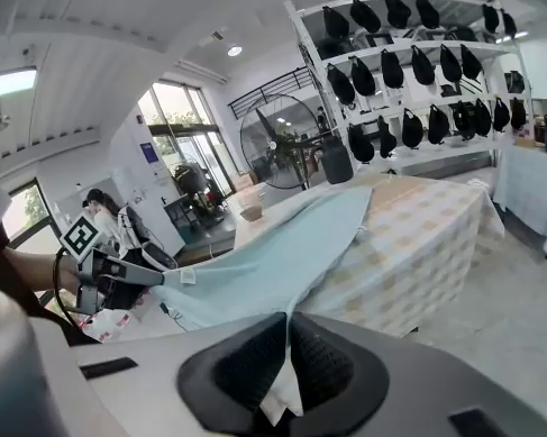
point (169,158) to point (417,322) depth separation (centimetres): 356
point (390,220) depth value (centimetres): 35
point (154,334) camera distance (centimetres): 149
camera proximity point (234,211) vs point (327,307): point (327,307)
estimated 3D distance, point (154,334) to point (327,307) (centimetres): 226
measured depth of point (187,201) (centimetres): 362
